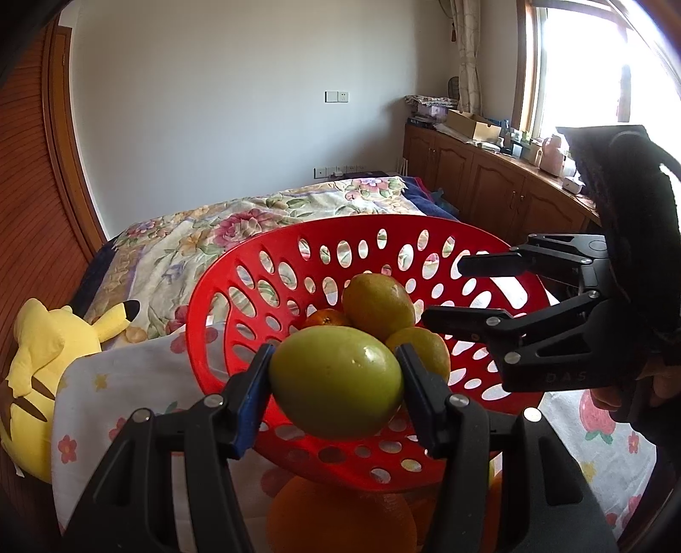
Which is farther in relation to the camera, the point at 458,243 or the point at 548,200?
the point at 548,200

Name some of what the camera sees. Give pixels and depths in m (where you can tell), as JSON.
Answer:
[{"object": "red perforated basket", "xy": [362, 223], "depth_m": 0.252}, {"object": "yellow fruit", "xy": [421, 348]}, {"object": "green round fruit", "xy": [336, 383], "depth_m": 0.084}, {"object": "yellow plush toy", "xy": [46, 353]}, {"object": "brownish-green pear", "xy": [378, 306], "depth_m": 0.210}, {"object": "flower-print cloth", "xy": [106, 383]}]

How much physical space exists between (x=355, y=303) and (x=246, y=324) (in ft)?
0.294

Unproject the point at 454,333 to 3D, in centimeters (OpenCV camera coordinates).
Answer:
(6.4, 2.8, 13.1)

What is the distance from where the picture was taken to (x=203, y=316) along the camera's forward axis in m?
0.140

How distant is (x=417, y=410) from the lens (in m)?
0.081

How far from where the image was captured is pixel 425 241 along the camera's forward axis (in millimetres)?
249

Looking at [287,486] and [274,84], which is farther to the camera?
[274,84]

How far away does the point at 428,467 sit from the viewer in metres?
0.098

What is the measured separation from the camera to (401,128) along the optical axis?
1.800 m

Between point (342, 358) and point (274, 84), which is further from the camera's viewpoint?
point (274, 84)

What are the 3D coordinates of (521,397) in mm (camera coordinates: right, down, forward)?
(108, 68, 114)

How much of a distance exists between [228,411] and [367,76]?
2.067 meters

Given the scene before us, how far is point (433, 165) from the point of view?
1.659 metres

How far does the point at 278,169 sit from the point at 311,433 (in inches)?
76.06

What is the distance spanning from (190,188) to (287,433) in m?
1.951

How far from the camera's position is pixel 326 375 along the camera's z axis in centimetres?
8.5

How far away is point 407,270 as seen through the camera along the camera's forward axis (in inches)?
10.04
